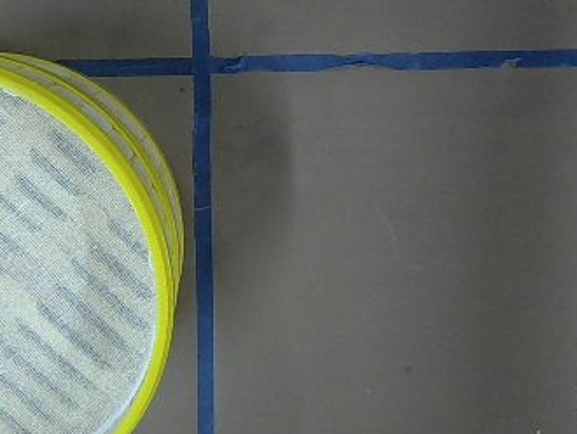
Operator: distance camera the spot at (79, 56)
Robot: 451 millimeters
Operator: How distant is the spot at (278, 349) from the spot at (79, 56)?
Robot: 210 millimeters
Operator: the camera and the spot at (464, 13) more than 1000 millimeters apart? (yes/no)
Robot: No
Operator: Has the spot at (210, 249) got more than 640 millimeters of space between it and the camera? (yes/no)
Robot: No
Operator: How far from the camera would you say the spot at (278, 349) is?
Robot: 500 millimeters
